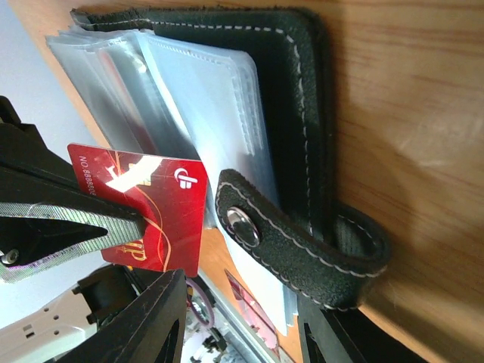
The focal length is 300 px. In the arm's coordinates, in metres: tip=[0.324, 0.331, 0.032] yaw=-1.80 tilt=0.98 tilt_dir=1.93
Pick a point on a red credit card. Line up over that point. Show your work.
Red credit card: pixel (165, 188)
Where the gripper would land: (289, 246)
Gap right in the picture ≈ -0.051 m
Gap up in the picture ≈ -0.003 m
Picture right, in the arm's axes = (cos(yaw), sin(yaw)) = (cos(-1.80), sin(-1.80)) = (-0.227, -0.974)
Picture up, in the arm's axes = (-sin(yaw), cos(yaw)) = (0.974, -0.227)
Move = gap right * picture right + gap up * picture up = -0.051 * (-0.227, -0.974) + (-0.003) * (0.974, -0.227) = (0.009, 0.050) m
Goal = tip + move = (0.324, 0.331) + (0.009, 0.050) = (0.333, 0.381) m
Length of the move = sqrt(0.009^2 + 0.050^2) = 0.051 m
Lined up already (within 0.02 m)? 0.051 >= 0.02, so no
